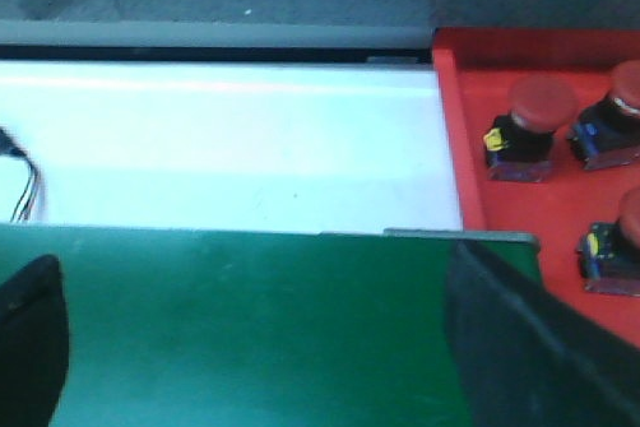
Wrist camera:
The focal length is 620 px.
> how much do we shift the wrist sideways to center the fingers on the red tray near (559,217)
Right 19.3 centimeters.
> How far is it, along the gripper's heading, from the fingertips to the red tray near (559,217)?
24.9 centimeters.
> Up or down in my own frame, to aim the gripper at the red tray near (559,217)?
Down.
